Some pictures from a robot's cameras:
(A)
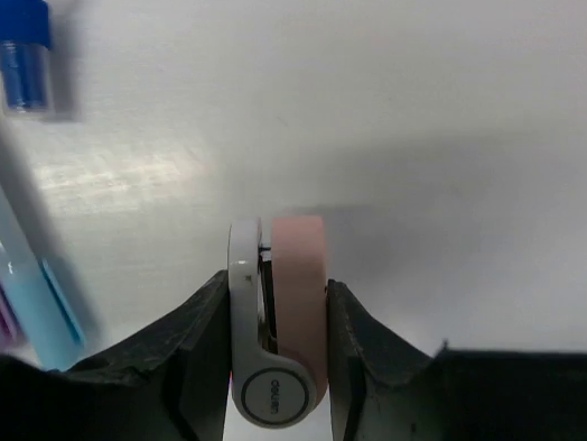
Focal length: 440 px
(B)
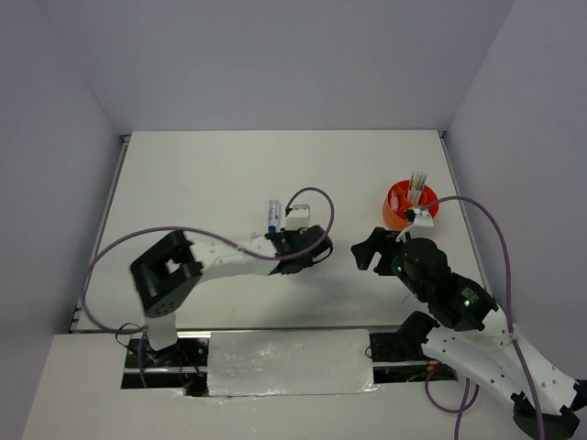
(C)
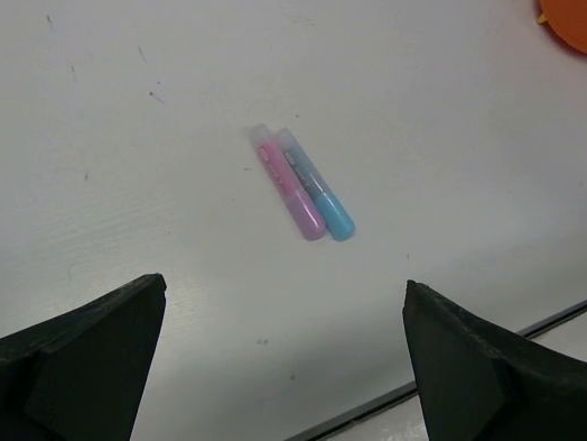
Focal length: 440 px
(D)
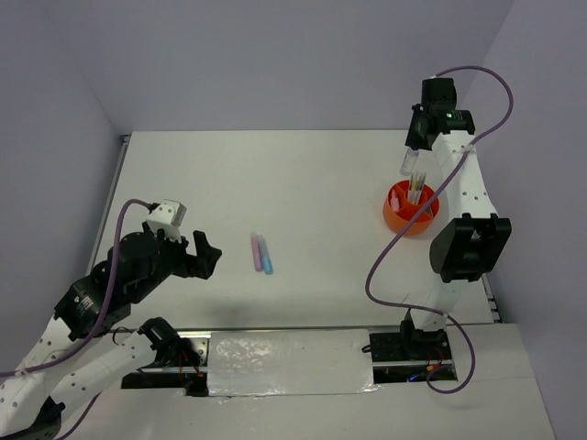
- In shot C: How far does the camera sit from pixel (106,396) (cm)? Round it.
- Somewhere near 11 centimeters.
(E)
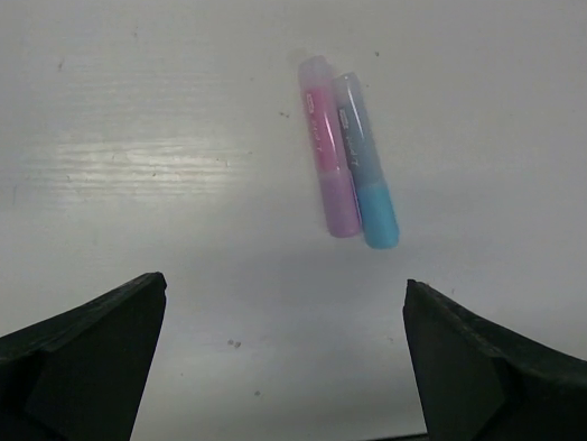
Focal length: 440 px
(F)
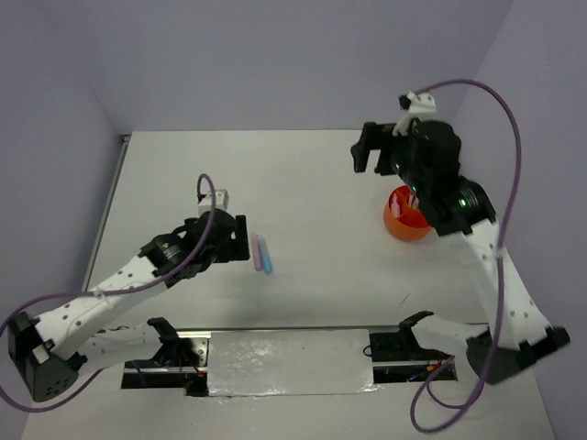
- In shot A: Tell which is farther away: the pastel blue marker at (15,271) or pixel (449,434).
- I think the pastel blue marker at (15,271).
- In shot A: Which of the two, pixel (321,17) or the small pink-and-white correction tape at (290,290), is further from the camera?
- My answer is pixel (321,17).
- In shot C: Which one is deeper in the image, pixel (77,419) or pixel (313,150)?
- Pixel (313,150), by depth.
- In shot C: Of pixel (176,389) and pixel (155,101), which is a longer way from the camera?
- Farther: pixel (155,101)
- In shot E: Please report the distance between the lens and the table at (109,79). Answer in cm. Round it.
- I'd estimate 28 centimeters.
